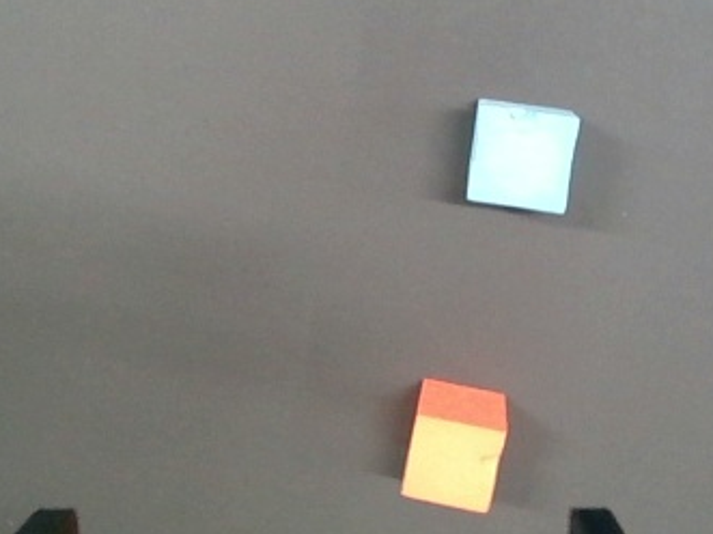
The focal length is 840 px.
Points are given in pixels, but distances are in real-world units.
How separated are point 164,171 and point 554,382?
1.051ft

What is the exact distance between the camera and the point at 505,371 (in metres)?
0.606

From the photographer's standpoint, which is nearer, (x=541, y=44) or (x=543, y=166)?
(x=543, y=166)

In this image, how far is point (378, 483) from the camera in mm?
644

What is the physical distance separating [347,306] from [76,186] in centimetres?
21.9

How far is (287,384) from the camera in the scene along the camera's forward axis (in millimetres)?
633

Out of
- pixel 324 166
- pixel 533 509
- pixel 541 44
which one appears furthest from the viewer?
pixel 533 509

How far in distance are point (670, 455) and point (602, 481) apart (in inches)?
2.09

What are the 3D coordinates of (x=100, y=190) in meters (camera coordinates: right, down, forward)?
(-0.188, -0.057, 0.613)

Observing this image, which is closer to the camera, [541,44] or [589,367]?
[541,44]

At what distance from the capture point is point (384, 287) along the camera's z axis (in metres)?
0.603

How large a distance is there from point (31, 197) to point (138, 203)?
8.4cm

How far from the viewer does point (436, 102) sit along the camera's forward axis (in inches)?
22.18

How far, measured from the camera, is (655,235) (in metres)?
0.566

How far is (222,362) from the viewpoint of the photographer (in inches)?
25.03

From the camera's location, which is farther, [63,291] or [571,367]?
[63,291]

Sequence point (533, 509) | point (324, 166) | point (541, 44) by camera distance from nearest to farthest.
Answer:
point (541, 44)
point (324, 166)
point (533, 509)

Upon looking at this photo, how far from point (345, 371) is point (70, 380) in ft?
0.721

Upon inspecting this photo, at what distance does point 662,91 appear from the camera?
541 mm

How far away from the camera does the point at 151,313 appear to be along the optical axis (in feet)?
2.077

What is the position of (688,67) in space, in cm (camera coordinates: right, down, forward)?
(21.6, -13.0, 53.5)

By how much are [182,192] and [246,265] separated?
2.78 inches

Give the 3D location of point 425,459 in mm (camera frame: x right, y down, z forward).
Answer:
(47, 131, 570)
